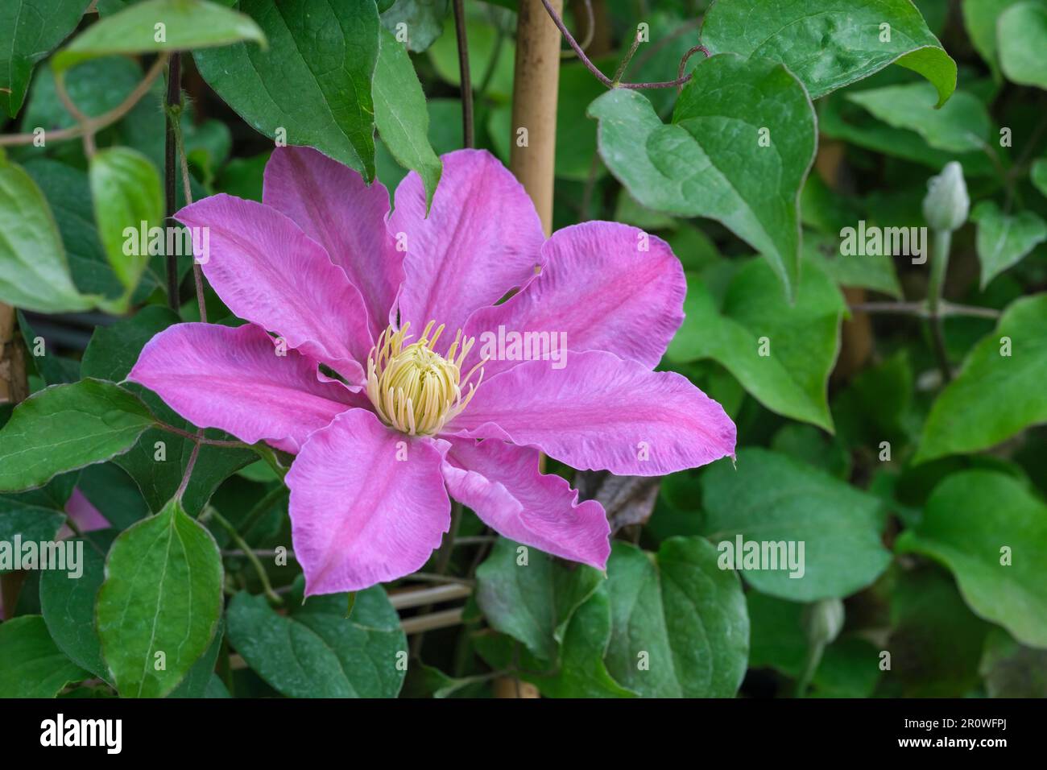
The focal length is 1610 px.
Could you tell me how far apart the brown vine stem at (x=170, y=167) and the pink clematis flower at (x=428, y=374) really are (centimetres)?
8.6
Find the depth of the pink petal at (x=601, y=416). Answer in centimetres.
38.4
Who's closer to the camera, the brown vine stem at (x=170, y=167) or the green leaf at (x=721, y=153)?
green leaf
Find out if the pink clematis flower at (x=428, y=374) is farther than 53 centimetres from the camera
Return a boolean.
false
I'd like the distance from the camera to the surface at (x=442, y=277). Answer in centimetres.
41.1
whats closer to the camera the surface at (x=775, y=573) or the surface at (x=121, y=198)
surface at (x=121, y=198)
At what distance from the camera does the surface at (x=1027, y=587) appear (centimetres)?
54.4
